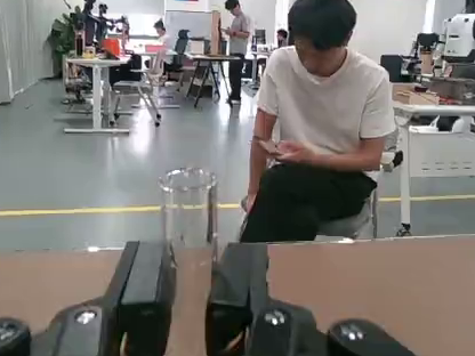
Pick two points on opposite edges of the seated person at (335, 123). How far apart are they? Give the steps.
Real size ≈ 46.9 cm
Opposite edges: (257, 112), (393, 132)
Size in the image = sqrt((393 - 257)^2 + (132 - 112)^2) = 137 px
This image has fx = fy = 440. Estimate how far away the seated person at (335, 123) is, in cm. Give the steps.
Distance = focal length * real size / size in the image = 440 * 46.9 / 137 = 150.6 cm
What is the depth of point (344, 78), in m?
1.430
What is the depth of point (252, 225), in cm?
141.2
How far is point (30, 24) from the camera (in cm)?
636.5
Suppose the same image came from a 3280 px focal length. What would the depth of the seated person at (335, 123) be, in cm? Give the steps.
Distance = focal length * real size / size in the image = 3280 * 46.9 / 137 = 1122.9 cm
